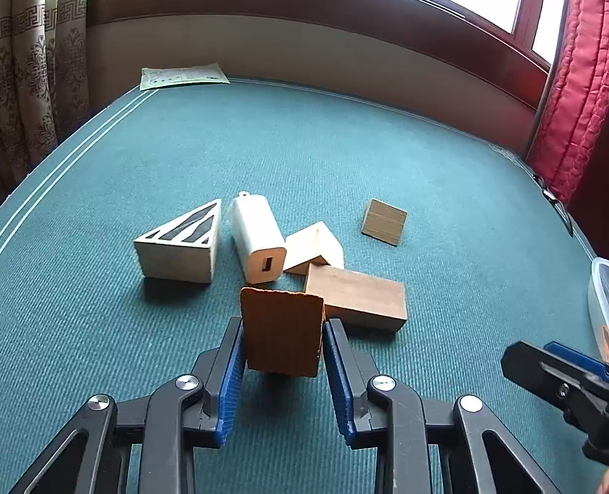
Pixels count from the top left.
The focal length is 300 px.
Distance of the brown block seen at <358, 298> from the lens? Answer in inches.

6

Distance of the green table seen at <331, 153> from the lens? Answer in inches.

12

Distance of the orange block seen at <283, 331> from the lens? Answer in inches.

4

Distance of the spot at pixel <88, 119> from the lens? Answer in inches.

19

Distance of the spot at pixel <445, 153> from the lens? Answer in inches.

15

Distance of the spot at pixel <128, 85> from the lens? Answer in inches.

19

